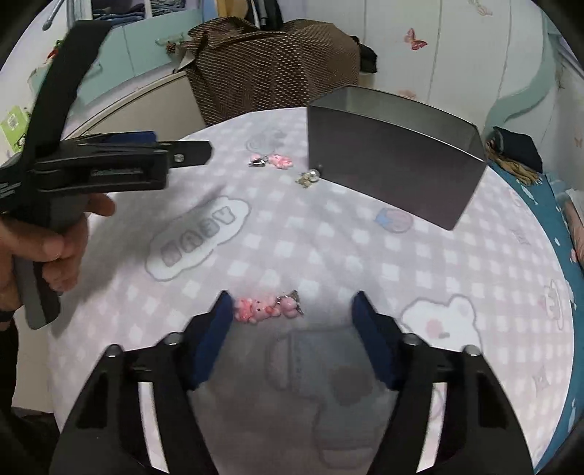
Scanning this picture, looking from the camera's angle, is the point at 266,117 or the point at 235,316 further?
the point at 266,117

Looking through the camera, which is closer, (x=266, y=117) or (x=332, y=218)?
(x=332, y=218)

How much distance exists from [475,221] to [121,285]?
0.308m

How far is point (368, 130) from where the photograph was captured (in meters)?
0.139

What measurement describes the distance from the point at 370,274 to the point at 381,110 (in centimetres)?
17.4

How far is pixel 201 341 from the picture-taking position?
0.073 metres

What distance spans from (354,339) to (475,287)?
0.099 metres

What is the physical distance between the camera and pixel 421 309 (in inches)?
4.56

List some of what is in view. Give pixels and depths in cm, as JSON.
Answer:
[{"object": "earring", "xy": [310, 178], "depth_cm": 19.1}, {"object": "box", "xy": [391, 164], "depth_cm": 14.7}]

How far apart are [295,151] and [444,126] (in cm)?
16.3

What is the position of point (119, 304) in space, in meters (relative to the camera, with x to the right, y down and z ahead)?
(-0.130, 0.050, 0.128)

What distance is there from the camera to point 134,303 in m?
0.129

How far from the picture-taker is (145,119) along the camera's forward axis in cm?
56.6

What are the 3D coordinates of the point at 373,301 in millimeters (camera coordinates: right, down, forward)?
(49, 37, 123)

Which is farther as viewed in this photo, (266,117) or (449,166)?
(266,117)

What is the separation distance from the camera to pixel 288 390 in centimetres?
9.6

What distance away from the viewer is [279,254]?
150mm

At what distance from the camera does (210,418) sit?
0.085m
